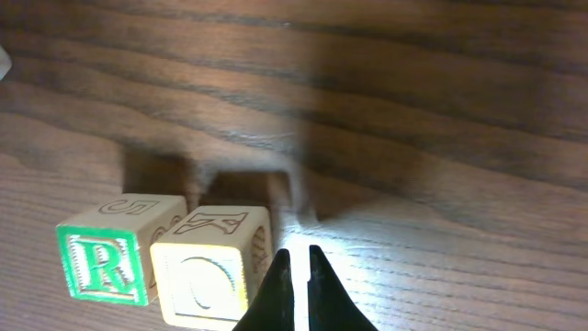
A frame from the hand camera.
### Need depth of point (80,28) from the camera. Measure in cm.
Close to 11.0 cm.

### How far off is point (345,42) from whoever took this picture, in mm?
94 mm or so.

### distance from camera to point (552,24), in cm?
Depth: 8.2 cm.

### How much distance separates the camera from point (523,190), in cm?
9.3 cm, roughly.

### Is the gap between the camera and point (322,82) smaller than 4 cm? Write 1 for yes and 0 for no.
0

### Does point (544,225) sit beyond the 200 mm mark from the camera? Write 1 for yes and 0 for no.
0

